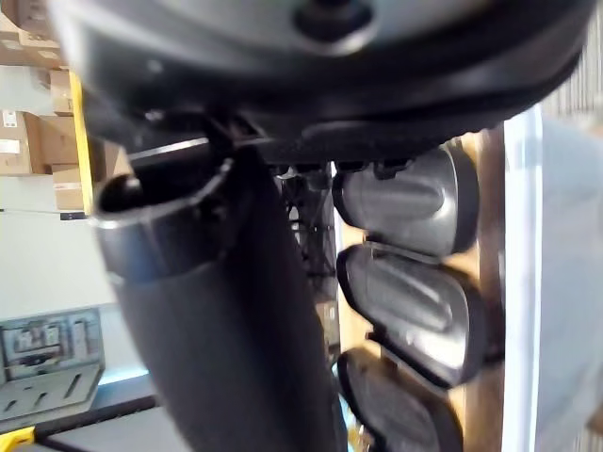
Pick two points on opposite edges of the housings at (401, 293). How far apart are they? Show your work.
Real size: about 23.8 cm
Edge pixels: (345, 249), (483, 357)
Size in the image = sqrt((483 - 345)^2 + (357 - 249)^2) = 175 px
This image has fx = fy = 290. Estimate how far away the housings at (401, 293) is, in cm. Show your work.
Depth = focal length * real size / size in the image = 290 * 23.8 / 175 = 39.4 cm
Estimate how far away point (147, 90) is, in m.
0.052
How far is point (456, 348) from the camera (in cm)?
31.0
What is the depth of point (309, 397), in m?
0.076
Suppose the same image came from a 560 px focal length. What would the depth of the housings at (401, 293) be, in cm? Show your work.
Depth = focal length * real size / size in the image = 560 * 23.8 / 175 = 76.2 cm
